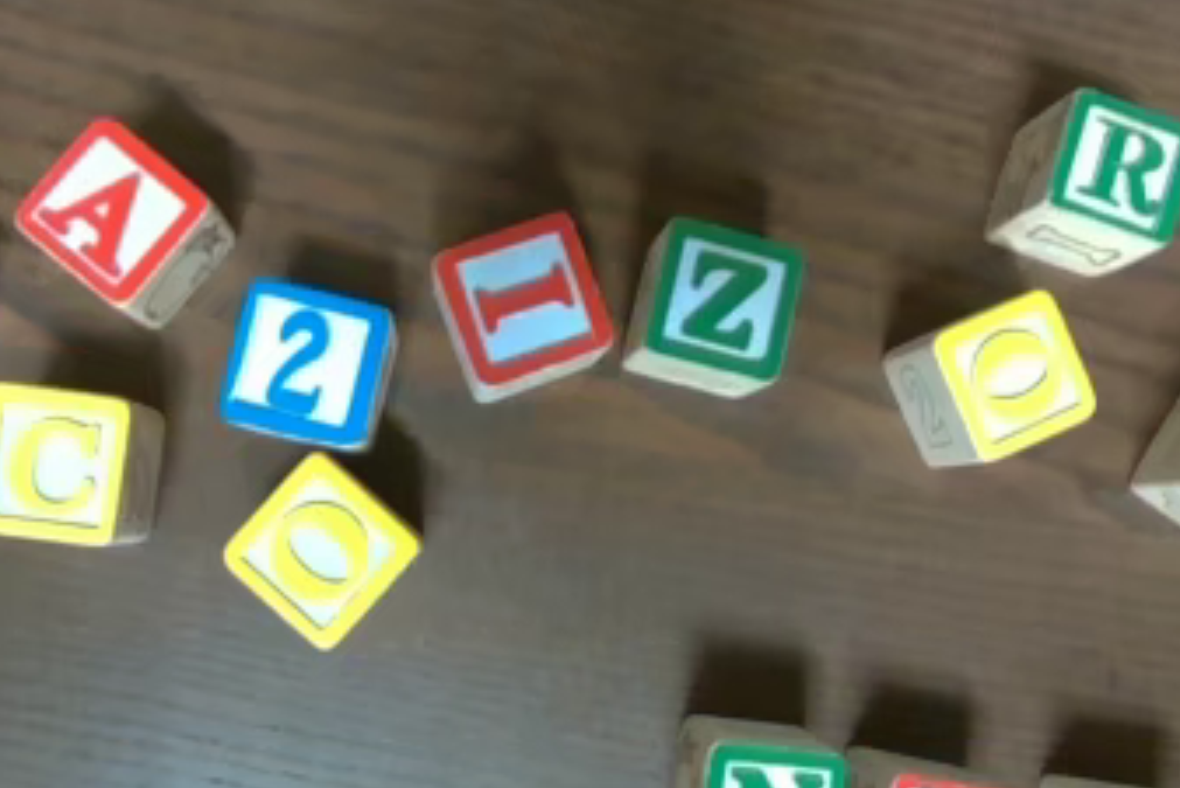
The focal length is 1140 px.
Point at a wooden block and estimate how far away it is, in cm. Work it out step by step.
Pixel: (120, 215)
Opposite edges: (81, 282), (174, 168)
Size in the image = √((174 − 81)² + (282 − 168)²) = 147 px
Physical size ≈ 3.0 cm
Distance from the camera = focal length × physical size ÷ size in the image = 1140 × 3.0 ÷ 147 = 23.3 cm
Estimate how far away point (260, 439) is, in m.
0.260
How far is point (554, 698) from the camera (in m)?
0.263
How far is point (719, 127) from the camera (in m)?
0.271
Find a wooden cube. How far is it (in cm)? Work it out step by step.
Pixel: (64, 467)
Opposite edges: (56, 539), (74, 393)
Size in the image = √((74 − 56)² + (539 − 393)²) = 147 px
Physical size ≈ 2.9 cm
Distance from the camera = focal length × physical size ÷ size in the image = 1140 × 2.9 ÷ 147 = 22.5 cm
